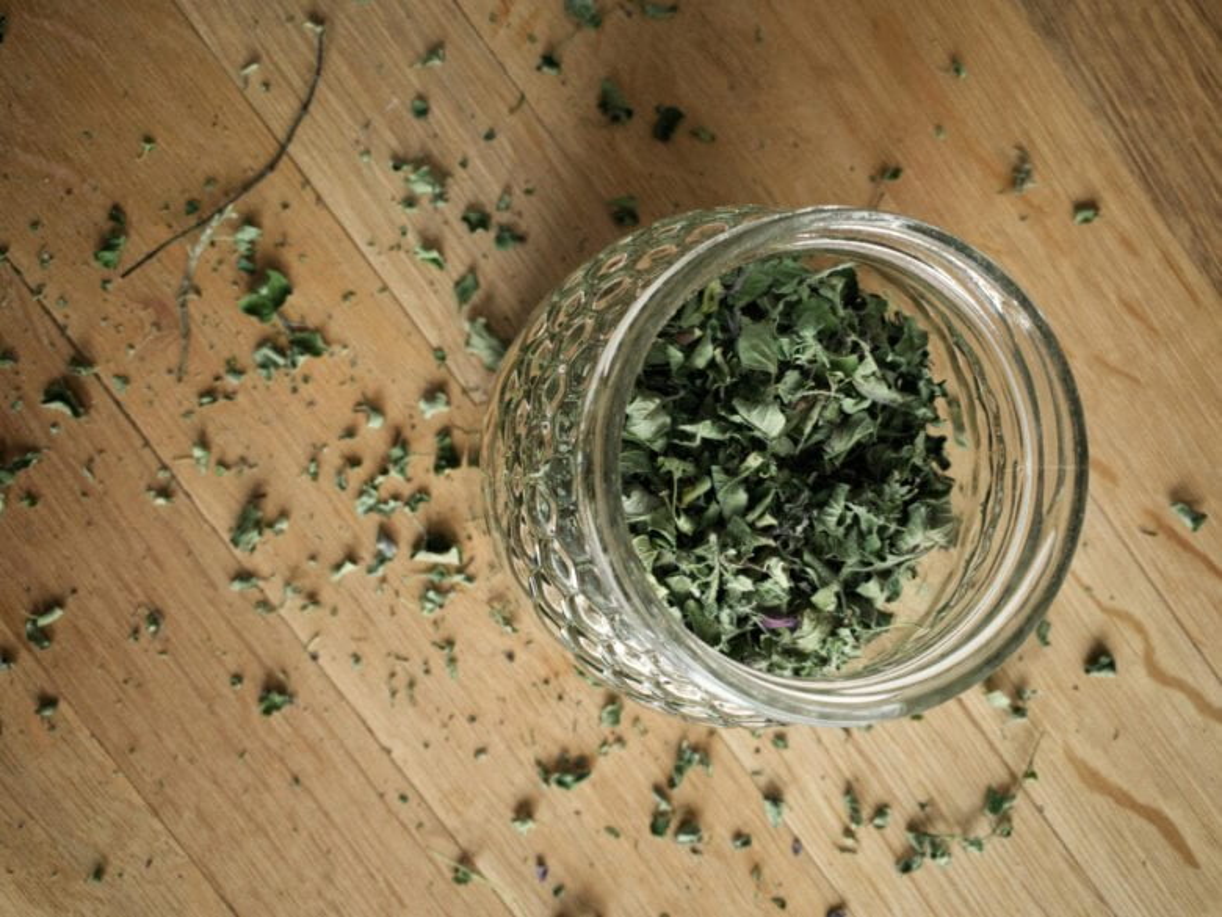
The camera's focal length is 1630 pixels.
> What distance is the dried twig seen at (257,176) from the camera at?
about 32.7 centimeters
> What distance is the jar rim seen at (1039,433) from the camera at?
about 28.4 centimeters
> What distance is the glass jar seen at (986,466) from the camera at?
about 29.4 centimeters
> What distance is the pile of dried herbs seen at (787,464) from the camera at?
about 27.8 centimeters
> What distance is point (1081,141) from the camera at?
about 33.4 centimeters
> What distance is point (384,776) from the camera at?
about 33.6 centimeters
